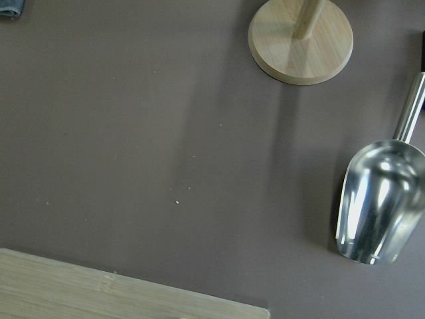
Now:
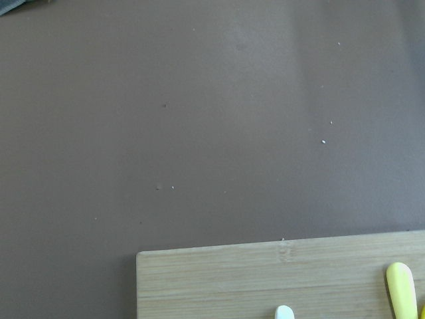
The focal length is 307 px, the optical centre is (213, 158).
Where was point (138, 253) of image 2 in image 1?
out of view
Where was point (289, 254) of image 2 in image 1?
[109, 286]
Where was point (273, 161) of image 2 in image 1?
[132, 206]
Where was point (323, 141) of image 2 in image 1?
[177, 202]
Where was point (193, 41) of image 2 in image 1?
[109, 88]
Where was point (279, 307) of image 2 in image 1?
out of view
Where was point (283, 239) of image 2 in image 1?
[114, 272]
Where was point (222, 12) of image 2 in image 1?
[141, 70]
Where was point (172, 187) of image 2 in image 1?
[47, 204]
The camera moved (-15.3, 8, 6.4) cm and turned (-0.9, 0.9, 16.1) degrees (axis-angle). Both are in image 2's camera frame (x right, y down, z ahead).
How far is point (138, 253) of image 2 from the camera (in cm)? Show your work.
In image 1: out of view, so can't triangulate
Depth by eye ≈ 30.1 cm
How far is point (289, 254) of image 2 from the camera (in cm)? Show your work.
In image 1: (109, 286)
Lens distortion: small
Corrected for the turn = (109, 286) rotated by (0.9, -0.9, -16.1) degrees = (143, 305)
Parallax in x = 143 - 289 = -146 px
Pixels from centre = 143 - 213 = -70 px
Depth = (focal length * move right - pixels from centre * move ahead) / parallax = (307 * (-15.3) - (-70) * 6.4) / (-146) = (-4697.1 - (-448)) / (-146) = -4249.1 / (-146) = 29.1 cm
